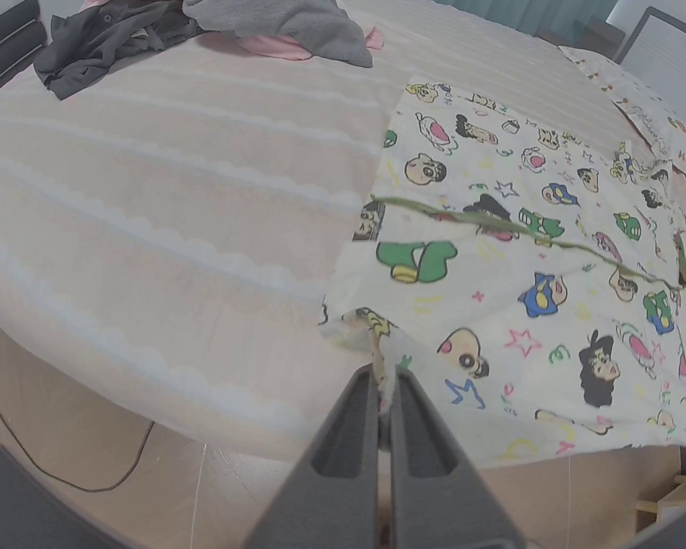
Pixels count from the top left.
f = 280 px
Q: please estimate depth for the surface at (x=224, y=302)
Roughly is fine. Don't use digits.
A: One hundred seventy millimetres
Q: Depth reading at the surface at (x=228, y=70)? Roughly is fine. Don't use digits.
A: Three hundred two millimetres
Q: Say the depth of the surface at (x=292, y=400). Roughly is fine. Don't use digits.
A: One hundred fifty-three millimetres
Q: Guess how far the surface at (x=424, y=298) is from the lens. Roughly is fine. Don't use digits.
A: One hundred seventy-eight millimetres
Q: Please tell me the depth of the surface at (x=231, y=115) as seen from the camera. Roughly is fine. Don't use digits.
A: Two hundred fifty-five millimetres
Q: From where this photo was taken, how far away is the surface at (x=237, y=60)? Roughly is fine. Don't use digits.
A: Three hundred twenty millimetres
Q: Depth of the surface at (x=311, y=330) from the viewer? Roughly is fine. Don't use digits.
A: One hundred sixty-eight millimetres
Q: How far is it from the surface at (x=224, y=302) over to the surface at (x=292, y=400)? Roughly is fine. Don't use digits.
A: Seventy-one millimetres
